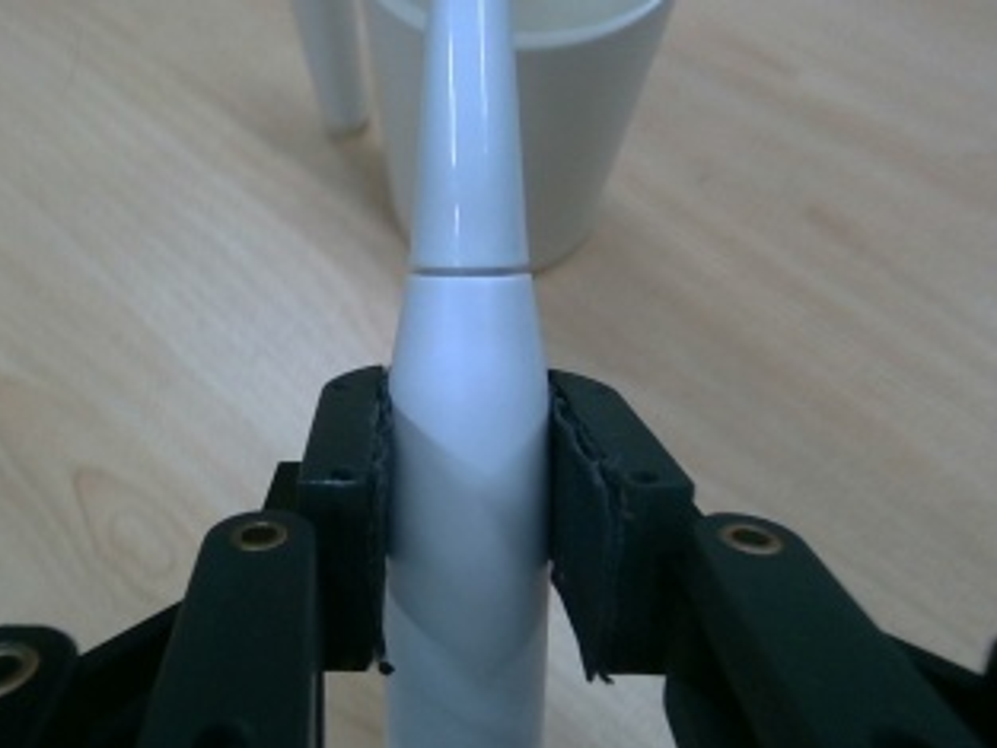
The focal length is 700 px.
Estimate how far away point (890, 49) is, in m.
0.261
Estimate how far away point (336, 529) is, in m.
0.073
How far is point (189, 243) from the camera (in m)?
0.242
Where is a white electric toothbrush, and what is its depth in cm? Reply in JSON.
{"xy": [466, 609], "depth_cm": 9.0}
